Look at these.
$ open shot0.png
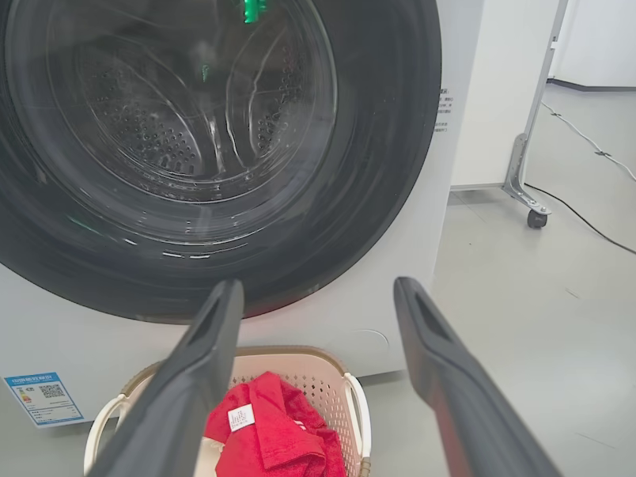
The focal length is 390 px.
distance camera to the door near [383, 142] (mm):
334
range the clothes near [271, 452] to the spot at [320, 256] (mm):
228
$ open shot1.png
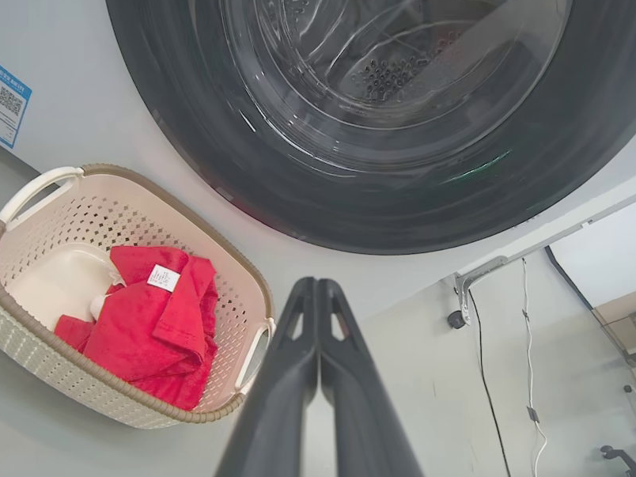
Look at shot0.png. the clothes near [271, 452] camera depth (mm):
419
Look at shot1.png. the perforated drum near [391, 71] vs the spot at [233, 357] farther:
spot at [233, 357]
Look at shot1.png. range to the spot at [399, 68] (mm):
381
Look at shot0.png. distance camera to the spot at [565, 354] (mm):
699
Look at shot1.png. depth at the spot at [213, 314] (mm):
524
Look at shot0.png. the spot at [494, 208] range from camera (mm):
1228
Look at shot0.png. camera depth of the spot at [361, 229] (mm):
364
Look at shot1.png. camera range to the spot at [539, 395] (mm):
1494
